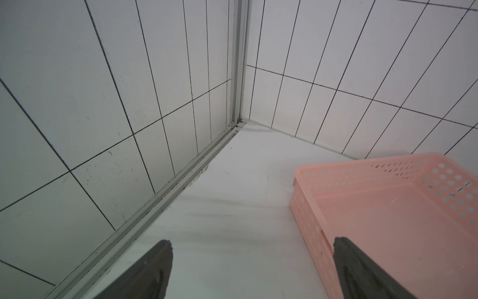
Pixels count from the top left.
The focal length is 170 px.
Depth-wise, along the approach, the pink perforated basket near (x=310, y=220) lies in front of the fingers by 0.11 m.
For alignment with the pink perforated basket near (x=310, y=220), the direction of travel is right.
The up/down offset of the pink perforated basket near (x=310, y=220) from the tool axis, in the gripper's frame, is 0.10 m down.
